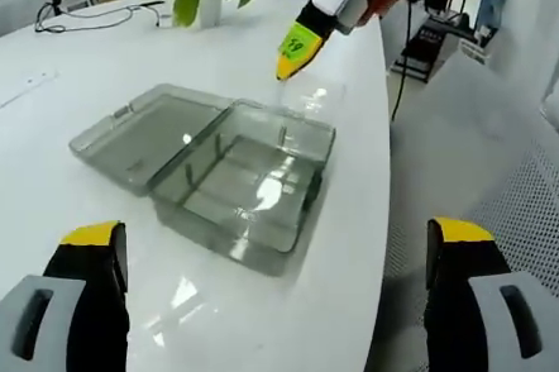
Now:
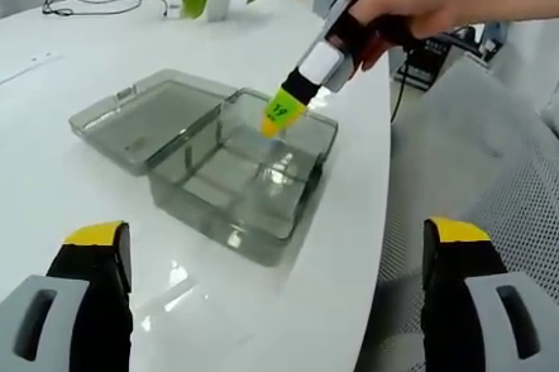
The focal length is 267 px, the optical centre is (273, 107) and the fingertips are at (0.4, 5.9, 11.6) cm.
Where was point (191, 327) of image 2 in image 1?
[202, 339]
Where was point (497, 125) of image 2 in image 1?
[497, 116]
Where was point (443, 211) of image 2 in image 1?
[445, 210]
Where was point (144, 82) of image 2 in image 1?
[140, 99]
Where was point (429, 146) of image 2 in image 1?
[429, 140]
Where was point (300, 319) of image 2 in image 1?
[308, 326]
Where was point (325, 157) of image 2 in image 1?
[324, 165]
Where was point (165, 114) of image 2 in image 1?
[163, 131]
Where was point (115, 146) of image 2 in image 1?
[116, 167]
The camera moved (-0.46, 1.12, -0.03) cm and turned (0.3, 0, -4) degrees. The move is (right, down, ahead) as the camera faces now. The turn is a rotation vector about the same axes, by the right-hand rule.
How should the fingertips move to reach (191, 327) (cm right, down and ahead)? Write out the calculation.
Same point in image 1: (202, 339)
Lens distortion: too large to triangulate
Depth by eye ≈ 11.7 cm
Right of the camera ≈ -5.1 cm
Down from the camera ≈ 13.7 cm
Offset = (right, down, depth) - fingertips = (-5.1, 13.7, 11.7) - (0.4, 5.9, 11.6) = (-5.5, 7.8, 0.1) cm
Between the fingers? no
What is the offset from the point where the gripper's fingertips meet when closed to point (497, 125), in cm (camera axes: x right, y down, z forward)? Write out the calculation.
Same point in image 1: (497, 116)
Lens distortion: too large to triangulate
Depth by eye ≈ 20.7 cm
Right of the camera ≈ 23.6 cm
Down from the camera ≈ 2.0 cm
Offset = (right, down, depth) - fingertips = (23.6, 2.0, 20.7) - (0.4, 5.9, 11.6) = (23.2, -3.9, 9.1) cm
Between the fingers? no
